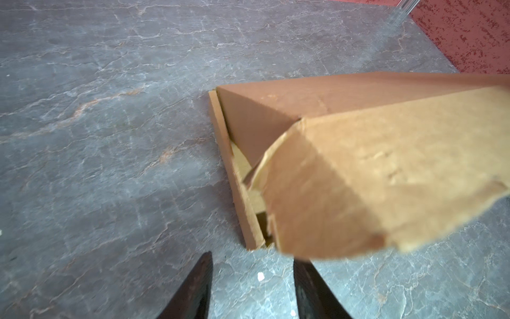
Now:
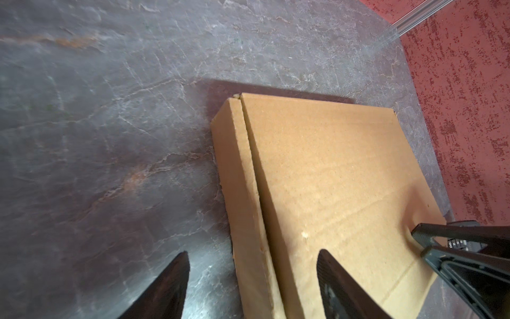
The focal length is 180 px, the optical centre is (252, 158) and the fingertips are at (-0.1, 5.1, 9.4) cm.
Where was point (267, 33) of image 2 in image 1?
[251, 54]
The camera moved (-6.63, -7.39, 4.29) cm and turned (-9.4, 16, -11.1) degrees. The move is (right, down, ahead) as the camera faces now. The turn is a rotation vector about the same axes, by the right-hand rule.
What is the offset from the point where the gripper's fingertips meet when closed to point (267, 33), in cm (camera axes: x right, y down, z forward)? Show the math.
Match in image 1: (251, 54)
Lens distortion: small
Corrected for the turn = (251, 54) rotated by (9.4, -16, 11.1) degrees = (223, 3)
Parallax in x = 223 - 267 = -44 px
Pixels from centre = 223 - 252 = -29 px
Depth = (focal length · move right - pixels from centre · move ahead) / parallax = (180 · (-6.63) - (-29) · 4.29) / (-44) = (-1193.4 - (-124.41)) / (-44) = -1068.99 / (-44) = 24.3 cm
Right of the camera ≈ 1.9 cm
Down from the camera ≈ -15.7 cm
Offset = (right, down, depth) - fingertips = (1.9, -15.7, 24.3) - (-0.1, 5.1, 9.4) = (2.0, -20.8, 14.9) cm
Between the fingers? no
